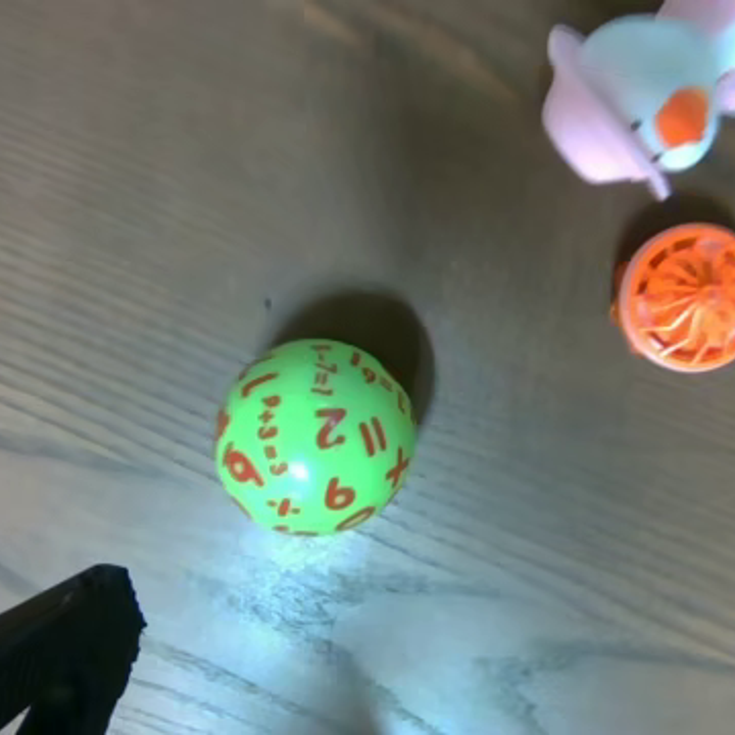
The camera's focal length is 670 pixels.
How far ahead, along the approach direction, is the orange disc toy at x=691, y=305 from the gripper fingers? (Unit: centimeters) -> Around 14.5 cm to go.
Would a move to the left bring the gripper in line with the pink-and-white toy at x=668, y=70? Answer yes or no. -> no
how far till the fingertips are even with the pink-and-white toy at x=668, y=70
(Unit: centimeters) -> 14.9 cm or so.
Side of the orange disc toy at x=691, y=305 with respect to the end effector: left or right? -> That's right.
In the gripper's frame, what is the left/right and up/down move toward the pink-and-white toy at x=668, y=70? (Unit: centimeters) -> The gripper should go 7.0 cm to the right and 6.5 cm up.
